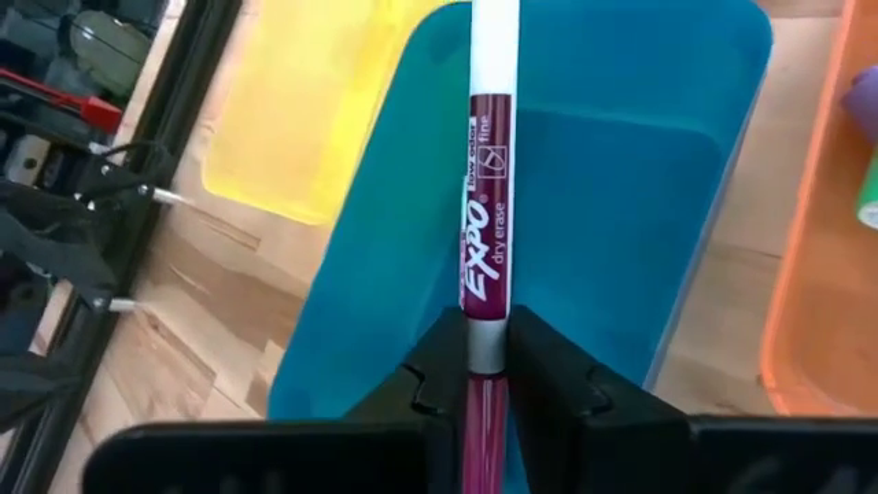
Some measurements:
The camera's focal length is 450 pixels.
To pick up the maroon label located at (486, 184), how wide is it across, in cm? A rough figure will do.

Approximately 1 cm.

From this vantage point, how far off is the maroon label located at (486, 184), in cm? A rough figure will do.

Approximately 9 cm.

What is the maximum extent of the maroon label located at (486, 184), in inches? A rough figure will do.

Approximately 2 in.

